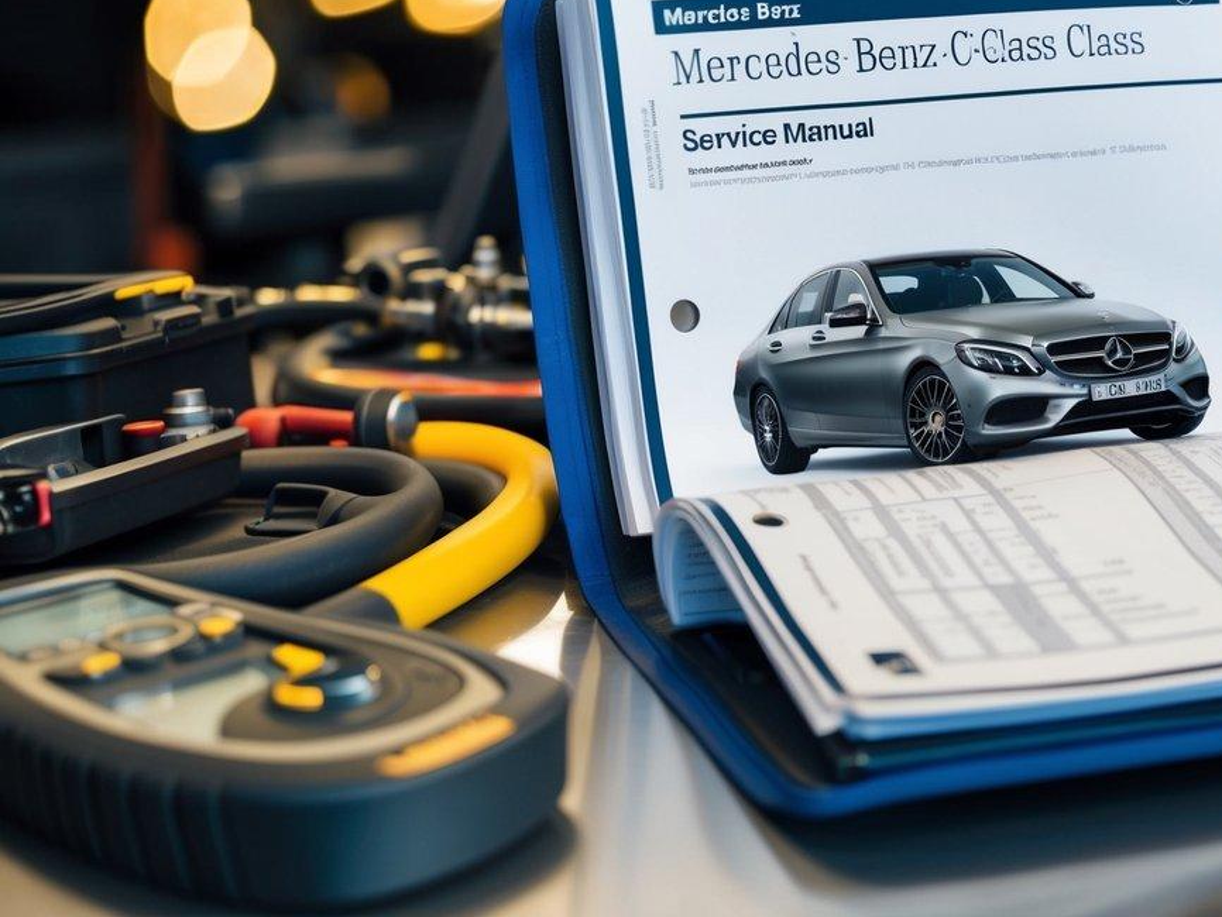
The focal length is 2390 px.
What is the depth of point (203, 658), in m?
0.614
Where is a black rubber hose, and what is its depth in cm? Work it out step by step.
Pixel: (329, 545)
Edge pixels: (134, 569), (435, 483)
Size in pixels = √((435 − 134)² + (569 − 483)²) = 313 px
Real size ≈ 9.3 cm
Distance = focal length × real size ÷ size in pixels = 2390 × 9.3 ÷ 313 = 71.0 cm
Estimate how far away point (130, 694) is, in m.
0.600
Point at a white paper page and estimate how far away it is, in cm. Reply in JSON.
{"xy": [1128, 565], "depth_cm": 67.2}
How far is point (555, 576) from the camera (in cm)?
76.5
